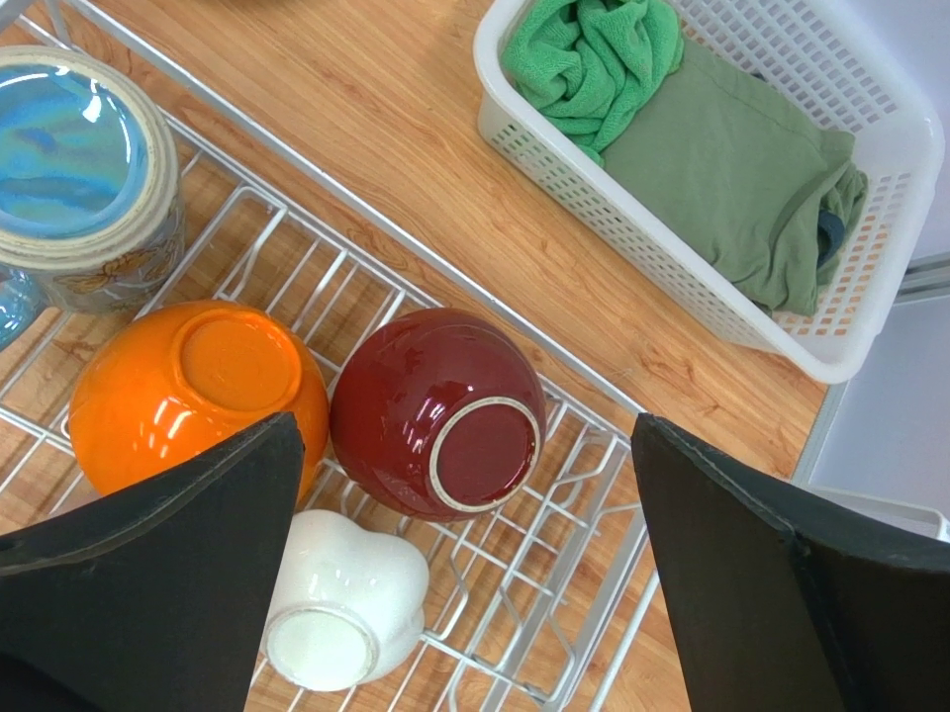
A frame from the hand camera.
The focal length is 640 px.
I'm about to grab the dark red bowl located at (436,406). How wide is it (meters)? Answer in JSON.
Answer:
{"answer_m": 0.105}
How far away does the white perforated basket located at (798,41) sit from the point where this was shot (meters)? Answer in JSON.
Answer:
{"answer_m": 0.497}
How far away does the bright green cloth located at (591,55) sit from the point where this was shot (meters)? Answer in JSON.
Answer:
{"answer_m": 0.420}
how far away is the small white bowl located at (353,577) from the camera in this shot
Answer in meters. Answer in JSON.
Answer:
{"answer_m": 0.298}
